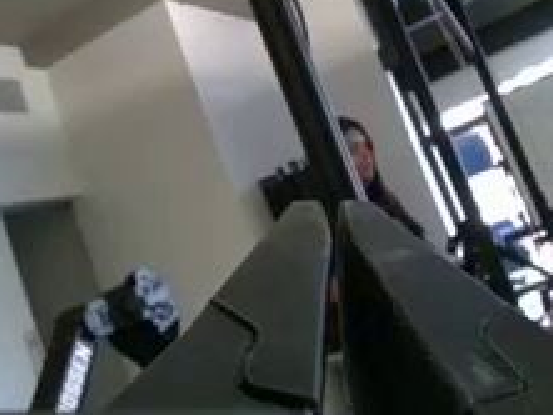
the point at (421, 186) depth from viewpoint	3.422m.
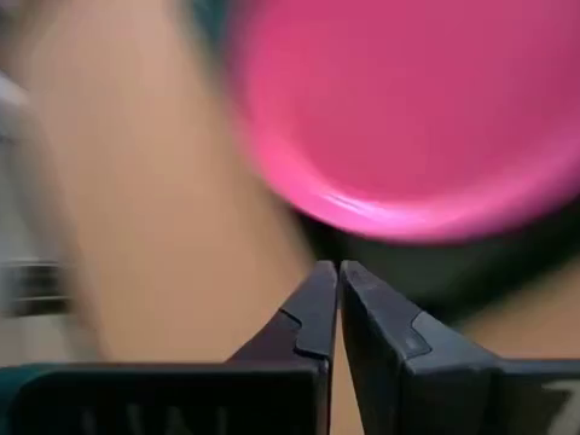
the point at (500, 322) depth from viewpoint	0.222m.
